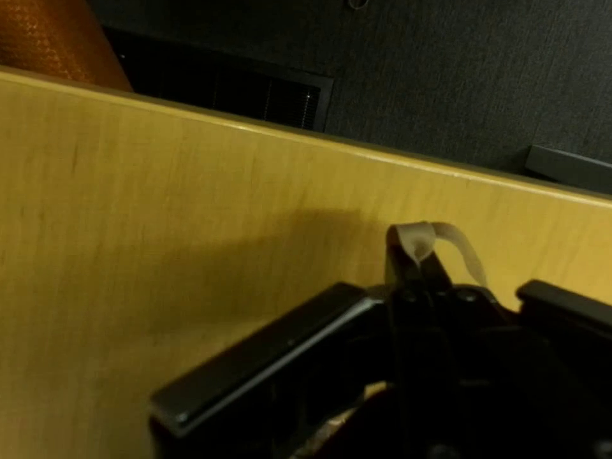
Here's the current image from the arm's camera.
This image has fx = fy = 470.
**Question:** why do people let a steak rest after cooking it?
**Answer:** resting helps the meat hold on to its juices when you cut it.

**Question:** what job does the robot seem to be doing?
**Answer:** it's hard to tell from one photo, but the gripper may be handling a pale strip over the table.

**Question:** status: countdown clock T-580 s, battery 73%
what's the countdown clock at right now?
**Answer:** the countdown clock is at T-580 seconds.

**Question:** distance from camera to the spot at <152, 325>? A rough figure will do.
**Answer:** That's 224 mm.

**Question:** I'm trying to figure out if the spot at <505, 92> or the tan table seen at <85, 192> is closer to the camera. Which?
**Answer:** The tan table seen at <85, 192> is closer to the camera.

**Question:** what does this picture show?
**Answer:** a black gripper is over a yellowish wooden surface with a pale, curved strip at its tip, and there's a dark floor past the edge.

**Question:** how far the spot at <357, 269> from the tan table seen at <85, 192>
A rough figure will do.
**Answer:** The distance is about 123 mm.

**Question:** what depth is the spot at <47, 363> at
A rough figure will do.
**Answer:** Approximately 228 mm.

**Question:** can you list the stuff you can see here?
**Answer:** a wooden tabletop, a black gripper, a pale curled strip, something orange in the corner and a dark floor.

